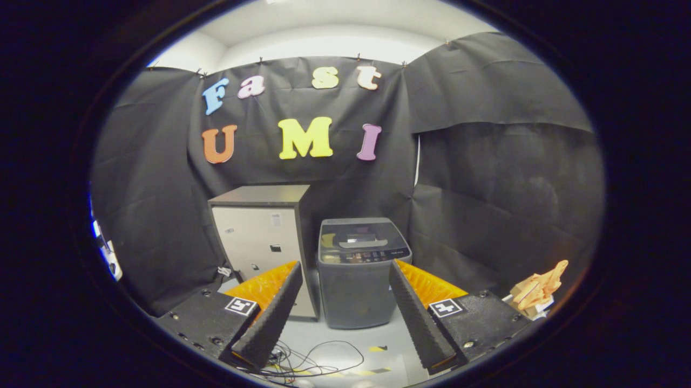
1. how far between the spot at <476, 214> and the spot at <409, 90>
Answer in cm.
108.6 centimeters
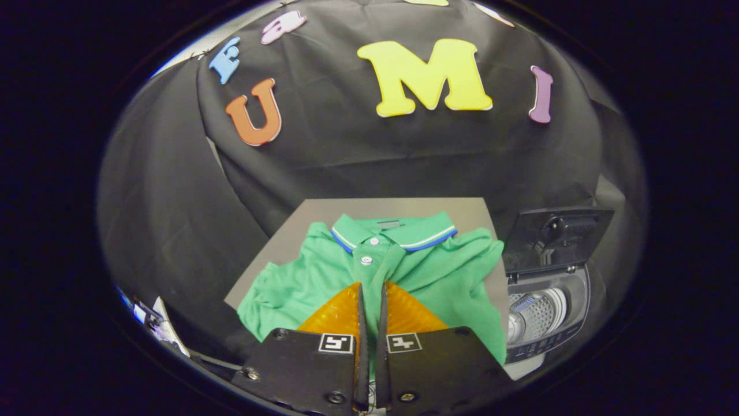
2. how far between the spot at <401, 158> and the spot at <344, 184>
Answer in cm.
24.5 centimeters
